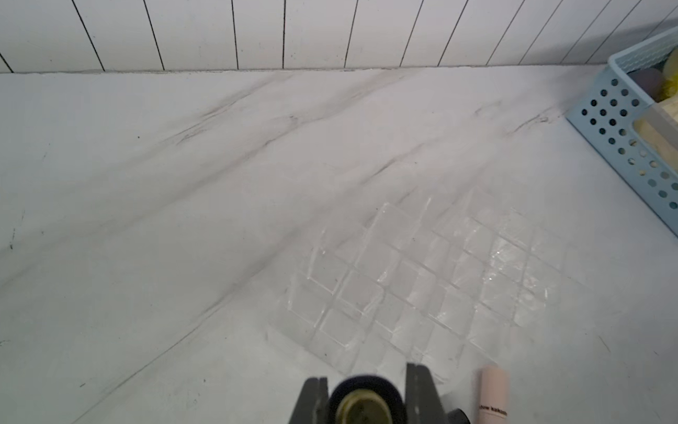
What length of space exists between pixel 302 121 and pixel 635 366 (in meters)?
0.36

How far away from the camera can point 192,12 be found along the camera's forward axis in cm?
33.3

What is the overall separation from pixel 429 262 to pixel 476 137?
6.23 inches

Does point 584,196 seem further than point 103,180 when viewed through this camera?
Yes

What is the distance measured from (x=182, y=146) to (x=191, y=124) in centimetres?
2.5

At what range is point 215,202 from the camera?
0.30 metres

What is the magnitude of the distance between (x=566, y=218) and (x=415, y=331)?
208 mm

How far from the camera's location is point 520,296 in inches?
12.46

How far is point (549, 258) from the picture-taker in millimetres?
338

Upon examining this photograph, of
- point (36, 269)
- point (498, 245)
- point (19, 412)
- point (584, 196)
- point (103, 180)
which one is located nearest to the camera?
point (19, 412)

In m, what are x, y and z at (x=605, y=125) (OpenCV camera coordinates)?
(0.303, -0.093, 0.393)

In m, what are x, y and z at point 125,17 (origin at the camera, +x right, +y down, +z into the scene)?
(-0.199, -0.171, 0.324)

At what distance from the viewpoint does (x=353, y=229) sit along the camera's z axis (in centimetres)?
31.3

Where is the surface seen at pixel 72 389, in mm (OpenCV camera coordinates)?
(-167, 104, 231)

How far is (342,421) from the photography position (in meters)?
0.08

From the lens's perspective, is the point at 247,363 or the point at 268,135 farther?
the point at 268,135

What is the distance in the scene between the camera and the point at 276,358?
25.9 cm

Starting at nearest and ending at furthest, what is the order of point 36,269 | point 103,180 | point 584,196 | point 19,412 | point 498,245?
point 19,412
point 36,269
point 103,180
point 498,245
point 584,196

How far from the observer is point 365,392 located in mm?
83

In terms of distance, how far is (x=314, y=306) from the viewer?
27.9 cm

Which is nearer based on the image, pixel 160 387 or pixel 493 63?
pixel 160 387

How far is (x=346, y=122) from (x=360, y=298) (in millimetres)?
170

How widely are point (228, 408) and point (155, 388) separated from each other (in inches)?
1.95
